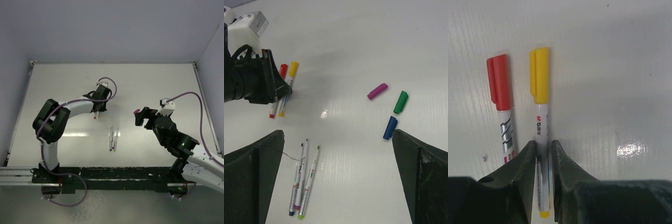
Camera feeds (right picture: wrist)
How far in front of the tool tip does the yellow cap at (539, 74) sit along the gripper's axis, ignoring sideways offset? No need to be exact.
3 centimeters.

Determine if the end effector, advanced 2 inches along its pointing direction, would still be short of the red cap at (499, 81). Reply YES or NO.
NO.

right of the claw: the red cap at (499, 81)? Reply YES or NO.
NO.

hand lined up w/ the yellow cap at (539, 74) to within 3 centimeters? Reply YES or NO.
NO.

